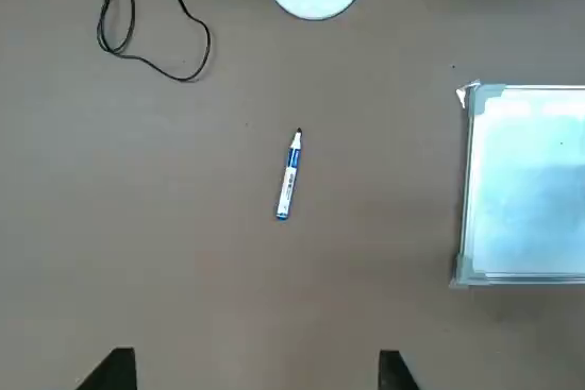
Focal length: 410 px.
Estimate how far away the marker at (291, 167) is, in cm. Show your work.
Actual size: about 13.6 cm
Edge pixels: (281, 219), (299, 129)
Apparent size = sqrt((299 - 281)^2 + (219 - 129)^2) = 92 px
Depth = focal length * actual size / apparent size = 410 * 13.6 / 92 = 60.6 cm
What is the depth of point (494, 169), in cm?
60.3
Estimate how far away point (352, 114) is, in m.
0.604
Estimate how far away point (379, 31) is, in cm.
58.4
